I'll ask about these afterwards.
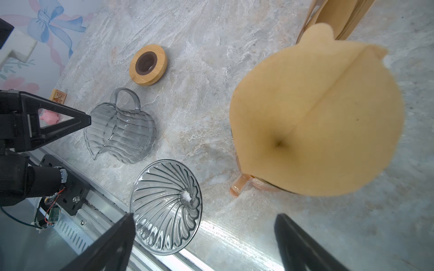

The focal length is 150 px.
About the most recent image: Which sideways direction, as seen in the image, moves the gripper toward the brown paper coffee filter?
Right.
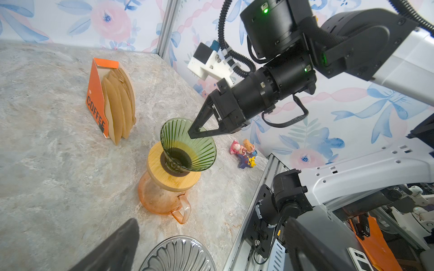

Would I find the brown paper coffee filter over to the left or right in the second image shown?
Left.
